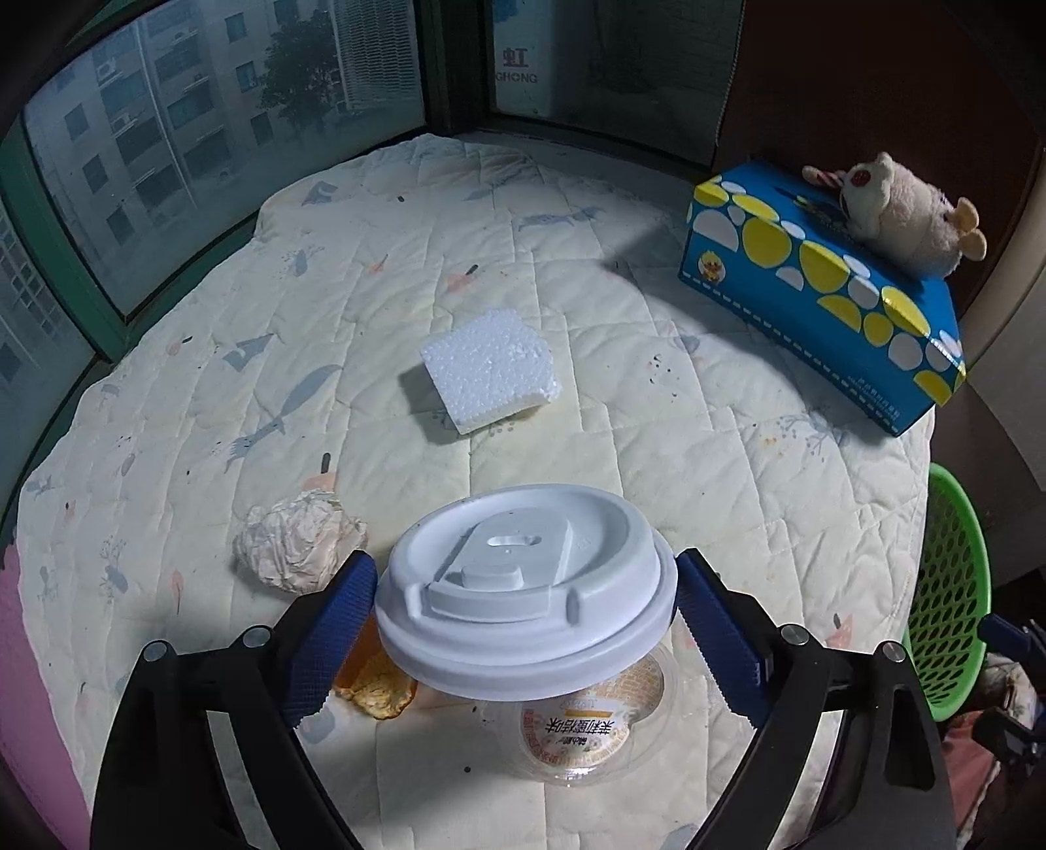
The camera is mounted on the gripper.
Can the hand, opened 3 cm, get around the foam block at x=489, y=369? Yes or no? no
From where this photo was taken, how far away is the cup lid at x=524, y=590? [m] 0.09 m
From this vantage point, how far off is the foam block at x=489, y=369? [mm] 209 mm
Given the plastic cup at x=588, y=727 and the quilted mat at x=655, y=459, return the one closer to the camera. the plastic cup
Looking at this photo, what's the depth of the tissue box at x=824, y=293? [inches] 7 in
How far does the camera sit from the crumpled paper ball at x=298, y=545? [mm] 139 mm
